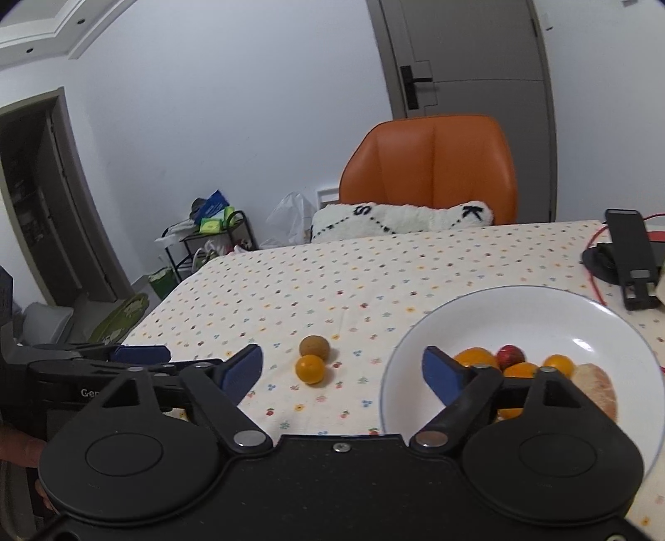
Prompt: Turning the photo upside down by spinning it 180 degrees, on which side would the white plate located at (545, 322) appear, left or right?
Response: left

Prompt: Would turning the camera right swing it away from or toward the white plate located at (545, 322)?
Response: toward

